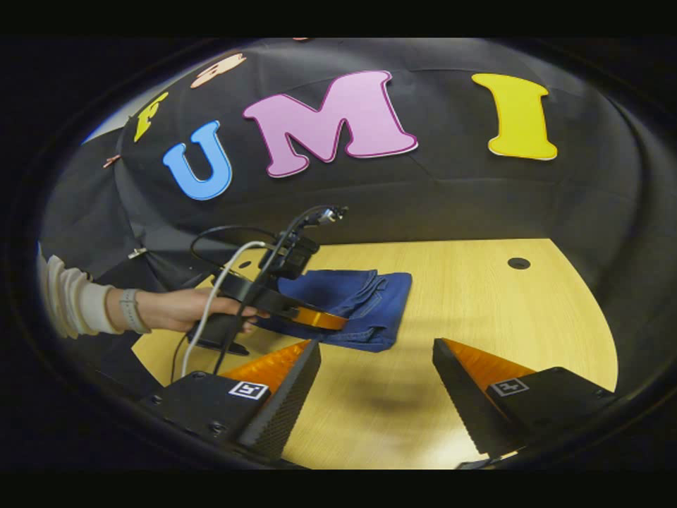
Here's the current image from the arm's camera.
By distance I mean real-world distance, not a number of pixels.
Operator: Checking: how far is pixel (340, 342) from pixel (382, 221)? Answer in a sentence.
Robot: Taking depth into account, pixel (340, 342) and pixel (382, 221) are 37.7 centimeters apart.
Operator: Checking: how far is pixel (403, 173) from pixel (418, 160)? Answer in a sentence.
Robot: Taking depth into account, pixel (403, 173) and pixel (418, 160) are 5.3 centimeters apart.
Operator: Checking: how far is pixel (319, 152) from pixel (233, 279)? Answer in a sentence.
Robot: Taking depth into account, pixel (319, 152) and pixel (233, 279) are 39.4 centimeters apart.
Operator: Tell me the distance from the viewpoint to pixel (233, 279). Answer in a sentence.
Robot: The depth of pixel (233, 279) is 26.1 centimeters.
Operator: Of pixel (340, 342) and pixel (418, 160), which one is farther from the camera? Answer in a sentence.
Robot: Of pixel (418, 160) and pixel (340, 342), the one farther from the camera is pixel (418, 160).
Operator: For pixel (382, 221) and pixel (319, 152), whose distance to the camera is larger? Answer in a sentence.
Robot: Looking at pixel (382, 221) and pixel (319, 152), the one further back is pixel (382, 221).
